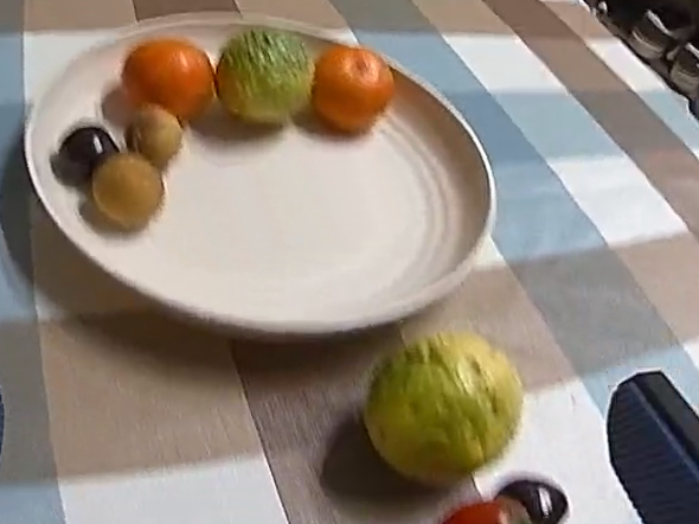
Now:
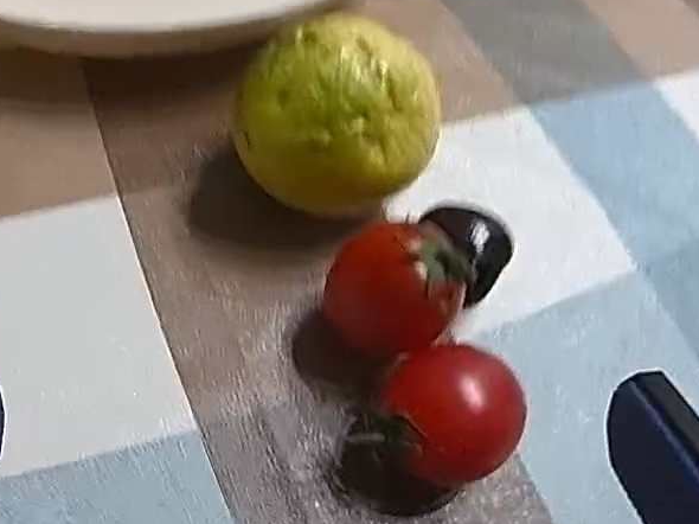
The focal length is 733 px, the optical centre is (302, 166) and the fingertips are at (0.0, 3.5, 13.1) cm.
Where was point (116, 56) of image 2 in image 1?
[258, 337]
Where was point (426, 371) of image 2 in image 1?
out of view
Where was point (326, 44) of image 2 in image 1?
[447, 364]
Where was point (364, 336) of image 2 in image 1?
out of view
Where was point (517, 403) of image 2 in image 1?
out of view
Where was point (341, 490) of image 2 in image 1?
out of view
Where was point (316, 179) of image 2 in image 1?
[431, 465]
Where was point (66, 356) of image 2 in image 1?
out of view
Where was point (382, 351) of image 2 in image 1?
out of view
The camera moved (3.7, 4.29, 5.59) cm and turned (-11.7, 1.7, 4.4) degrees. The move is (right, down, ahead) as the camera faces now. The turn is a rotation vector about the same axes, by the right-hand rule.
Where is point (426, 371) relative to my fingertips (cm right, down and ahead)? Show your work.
Match in image 1: out of view, so can't triangulate
Depth ≈ 15.3 cm
Right of the camera ≈ 2.7 cm
Down from the camera ≈ 4.4 cm
From the fingertips = (right, down, depth) − fingertips = (2.7, 4.4, 15.3) − (0.0, 3.5, 13.1) = (2.7, 0.9, 2.2) cm
Between the fingers? no
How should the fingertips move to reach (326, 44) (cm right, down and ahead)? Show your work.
Match in image 1: (447, 364)
Lens distortion: small
With the camera's turn undone = (447, 364) rotated by (11.7, -1.7, -4.4) degrees = (429, 199)
Disparity in y = 199 − 44 = 155 px
Pixels from centre = 199 − 166 = 33 px
Depth = (focal length × move down − pixels from centre × move ahead) ÷ disparity = (733 × 4.29 − 33 × 5.59) ÷ 155 = (3144.57 − 184.47) ÷ 155 = 2960.1 ÷ 155 = 19.1 cm
Right of the camera = (x − centre x) × depth ÷ focal length = (326 − 302) × 19.1 ÷ 733 = 0.6 cm
Down from the camera = (y − centre y) × depth ÷ focal length = (44 − 166) × 19.1 ÷ 733 = -3.2 cm
From the fingertips = (right, down, depth) − fingertips = (0.6, -3.2, 19.1) − (0.0, 3.5, 13.1) = (0.6, -6.7, 6.0) cm
Between the fingers? no
